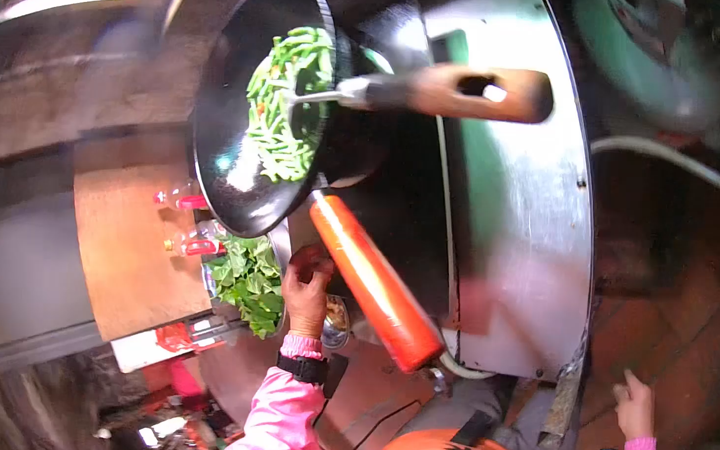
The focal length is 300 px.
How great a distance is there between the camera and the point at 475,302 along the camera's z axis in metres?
0.436

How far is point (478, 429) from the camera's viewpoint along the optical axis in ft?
1.379

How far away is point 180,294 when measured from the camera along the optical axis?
871mm

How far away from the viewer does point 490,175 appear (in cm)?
40.0

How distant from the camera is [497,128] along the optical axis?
38.5 centimetres

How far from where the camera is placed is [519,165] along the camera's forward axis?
14.38 inches

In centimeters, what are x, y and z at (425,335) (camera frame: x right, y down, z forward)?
(3.9, 6.6, 17.0)

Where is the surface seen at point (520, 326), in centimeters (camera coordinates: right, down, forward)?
(23.8, 14.5, 38.3)

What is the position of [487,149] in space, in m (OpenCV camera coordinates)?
(0.180, -0.111, 0.398)

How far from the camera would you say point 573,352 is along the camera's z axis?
1.073 feet

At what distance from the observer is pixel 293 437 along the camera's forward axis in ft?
1.049

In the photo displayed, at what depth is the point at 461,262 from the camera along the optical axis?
1.468 feet

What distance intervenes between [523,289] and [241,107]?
531 millimetres
